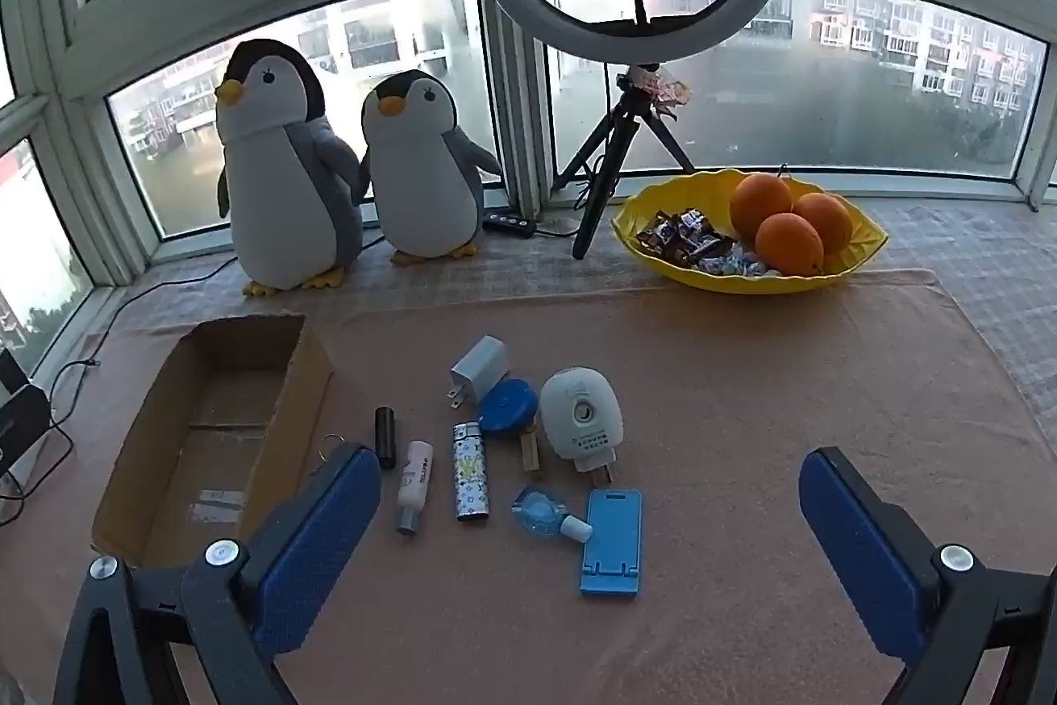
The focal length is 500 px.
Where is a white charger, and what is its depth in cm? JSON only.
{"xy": [484, 364], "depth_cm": 38.8}
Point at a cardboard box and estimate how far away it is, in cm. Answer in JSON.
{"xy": [215, 444], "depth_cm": 35.5}
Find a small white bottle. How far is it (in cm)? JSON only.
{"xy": [413, 491], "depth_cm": 31.8}
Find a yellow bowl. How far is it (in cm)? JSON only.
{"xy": [708, 193], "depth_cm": 57.5}
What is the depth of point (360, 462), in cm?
9.9
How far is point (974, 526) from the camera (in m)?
0.27
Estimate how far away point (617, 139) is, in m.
0.50
